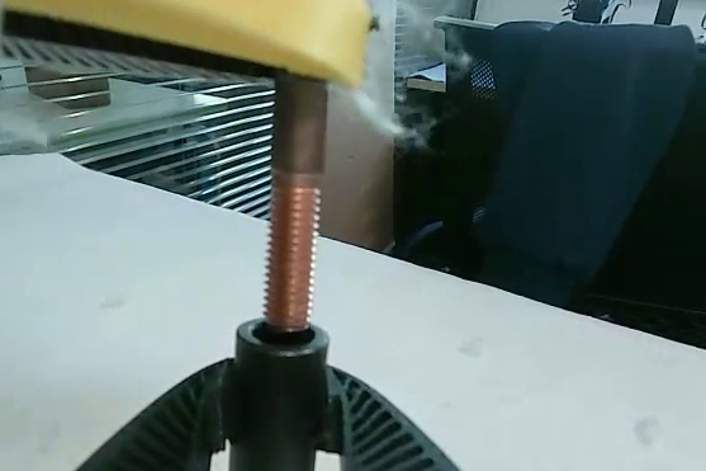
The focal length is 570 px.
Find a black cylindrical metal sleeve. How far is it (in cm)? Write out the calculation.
Pixel: (276, 387)
Endpoints: (222, 409), (324, 421)
Span in pixels = √((324 − 222)² + (421 − 409)²) = 103 px
Actual span ≈ 2.3 cm
Distance from the camera = focal length × actual span / span in pixels = 570 × 2.3 / 103 = 12.7 cm
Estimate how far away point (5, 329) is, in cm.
43.3
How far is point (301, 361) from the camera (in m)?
0.119
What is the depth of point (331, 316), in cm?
45.4
